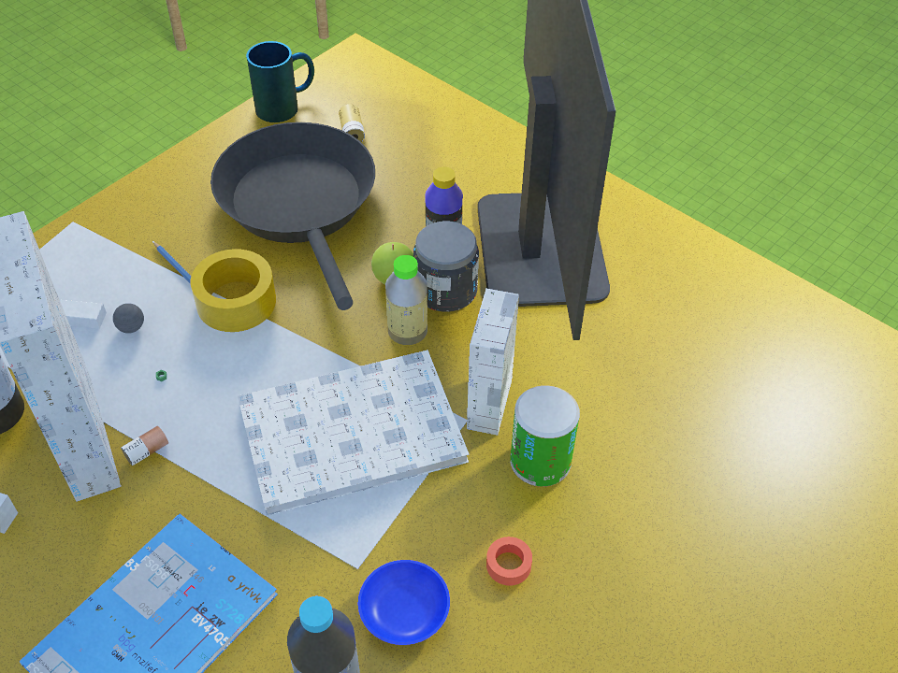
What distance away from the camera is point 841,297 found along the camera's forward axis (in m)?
2.327

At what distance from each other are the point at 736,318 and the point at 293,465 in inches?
24.78

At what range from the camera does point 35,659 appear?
113.4 centimetres

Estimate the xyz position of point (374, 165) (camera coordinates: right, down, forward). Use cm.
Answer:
(-11.0, -25.2, 159.0)

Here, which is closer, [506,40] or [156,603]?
[156,603]

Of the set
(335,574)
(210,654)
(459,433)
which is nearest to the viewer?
(210,654)

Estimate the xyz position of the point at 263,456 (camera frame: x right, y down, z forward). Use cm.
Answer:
(-22.2, 14.4, 129.2)

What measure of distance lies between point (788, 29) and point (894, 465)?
6.453 feet

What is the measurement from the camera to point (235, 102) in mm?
2739

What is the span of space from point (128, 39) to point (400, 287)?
1896 millimetres

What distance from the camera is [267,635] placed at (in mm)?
1167

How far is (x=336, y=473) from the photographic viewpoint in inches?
50.31

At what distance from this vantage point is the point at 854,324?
57.45 inches

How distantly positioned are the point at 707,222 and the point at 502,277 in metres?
1.119

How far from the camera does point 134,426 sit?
1340 mm

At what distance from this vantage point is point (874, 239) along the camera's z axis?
244.1 centimetres

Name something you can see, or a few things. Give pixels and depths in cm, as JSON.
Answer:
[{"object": "pan", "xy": [296, 187], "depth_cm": 161.9}, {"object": "jar", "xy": [448, 264], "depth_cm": 139.5}]

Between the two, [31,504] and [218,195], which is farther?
[218,195]
